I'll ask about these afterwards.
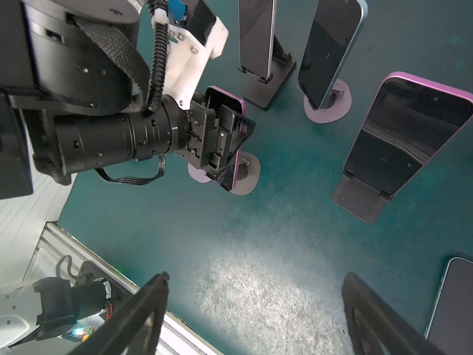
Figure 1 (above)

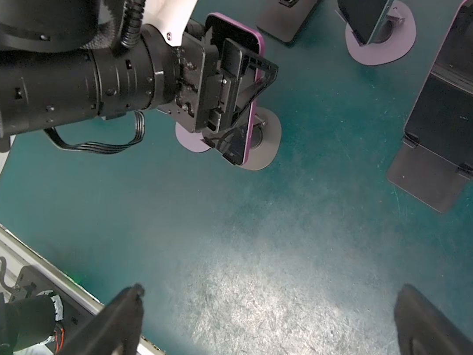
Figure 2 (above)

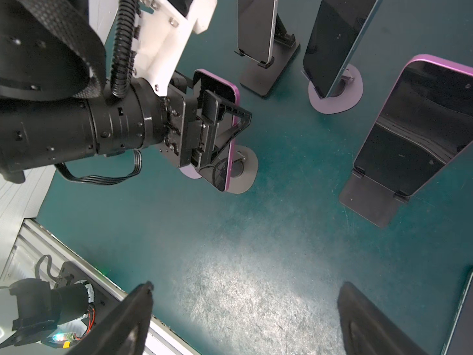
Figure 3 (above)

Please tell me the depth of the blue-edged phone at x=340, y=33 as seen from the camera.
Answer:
237 mm
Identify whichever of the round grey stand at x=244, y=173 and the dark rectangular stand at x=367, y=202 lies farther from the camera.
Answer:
the round grey stand
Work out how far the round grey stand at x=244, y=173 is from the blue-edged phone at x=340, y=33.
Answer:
236 mm
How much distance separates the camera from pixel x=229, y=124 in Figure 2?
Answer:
242 mm
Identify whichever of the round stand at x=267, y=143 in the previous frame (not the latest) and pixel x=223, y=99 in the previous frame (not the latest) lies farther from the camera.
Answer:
the round stand at x=267, y=143 in the previous frame (not the latest)
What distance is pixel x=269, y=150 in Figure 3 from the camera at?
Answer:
382 mm
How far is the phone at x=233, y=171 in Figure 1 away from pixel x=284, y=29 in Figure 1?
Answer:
338 mm
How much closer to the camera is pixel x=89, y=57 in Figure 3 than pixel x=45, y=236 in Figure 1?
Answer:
535 mm
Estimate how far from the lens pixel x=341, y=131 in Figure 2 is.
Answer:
352 mm
